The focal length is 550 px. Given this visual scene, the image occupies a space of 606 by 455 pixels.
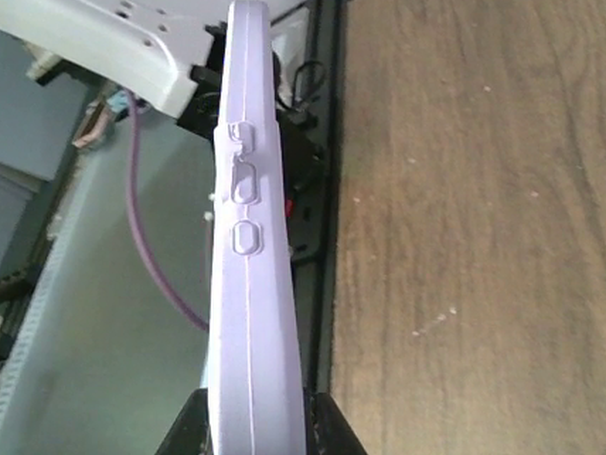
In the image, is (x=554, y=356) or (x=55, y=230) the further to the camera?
(x=55, y=230)

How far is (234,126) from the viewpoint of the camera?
106mm

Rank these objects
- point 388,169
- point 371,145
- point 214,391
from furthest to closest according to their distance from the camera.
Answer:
1. point 371,145
2. point 388,169
3. point 214,391

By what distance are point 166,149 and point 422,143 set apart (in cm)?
40.0

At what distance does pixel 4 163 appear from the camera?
3238mm

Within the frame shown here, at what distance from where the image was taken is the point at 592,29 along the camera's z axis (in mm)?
411

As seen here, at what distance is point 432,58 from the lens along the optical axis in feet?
1.644

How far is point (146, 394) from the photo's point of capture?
499mm

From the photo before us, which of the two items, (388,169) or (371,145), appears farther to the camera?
(371,145)

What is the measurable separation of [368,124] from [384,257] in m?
0.147

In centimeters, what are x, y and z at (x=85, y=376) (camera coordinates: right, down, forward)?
(-23.2, 15.9, 57.4)

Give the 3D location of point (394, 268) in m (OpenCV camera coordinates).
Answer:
(0.066, 0.030, 0.406)

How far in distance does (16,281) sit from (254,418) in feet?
2.660

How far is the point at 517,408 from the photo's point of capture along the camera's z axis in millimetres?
307

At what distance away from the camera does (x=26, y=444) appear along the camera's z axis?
1.889 feet

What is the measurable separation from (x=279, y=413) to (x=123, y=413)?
1.611ft

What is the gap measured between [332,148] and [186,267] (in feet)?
0.631

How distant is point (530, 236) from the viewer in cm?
35.6

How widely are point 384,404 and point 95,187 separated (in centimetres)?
61.7

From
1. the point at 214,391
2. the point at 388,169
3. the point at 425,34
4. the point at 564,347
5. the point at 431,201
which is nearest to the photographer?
the point at 214,391

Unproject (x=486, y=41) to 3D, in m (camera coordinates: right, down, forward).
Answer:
(0.152, -0.155, 0.470)

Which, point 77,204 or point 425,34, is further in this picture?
point 77,204

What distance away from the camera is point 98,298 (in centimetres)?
64.4
